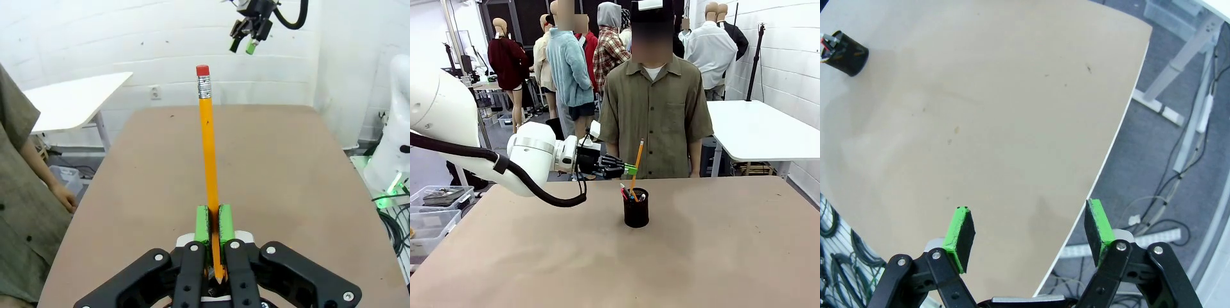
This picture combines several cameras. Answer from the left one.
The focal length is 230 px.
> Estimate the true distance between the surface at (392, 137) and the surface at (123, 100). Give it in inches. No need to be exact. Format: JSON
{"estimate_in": 66}
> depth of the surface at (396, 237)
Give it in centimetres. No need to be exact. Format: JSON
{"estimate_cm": 43}
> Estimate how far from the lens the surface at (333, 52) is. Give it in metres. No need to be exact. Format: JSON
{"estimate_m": 1.34}
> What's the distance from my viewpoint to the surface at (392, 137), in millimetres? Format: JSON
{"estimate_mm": 489}
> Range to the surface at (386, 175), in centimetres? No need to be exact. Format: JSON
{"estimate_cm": 53}
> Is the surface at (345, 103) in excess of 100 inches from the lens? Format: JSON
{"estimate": false}
